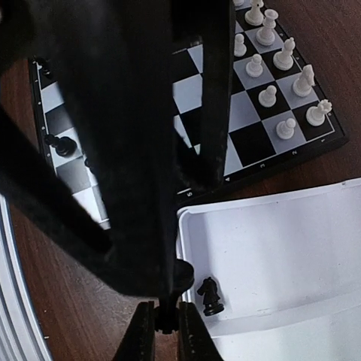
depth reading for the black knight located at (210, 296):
7.7 in.
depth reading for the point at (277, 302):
7.8 in.
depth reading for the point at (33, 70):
9.7 in.
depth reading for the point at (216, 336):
6.7 in.
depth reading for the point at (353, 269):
7.6 in.
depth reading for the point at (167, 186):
1.5 in.
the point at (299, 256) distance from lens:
7.9 in.
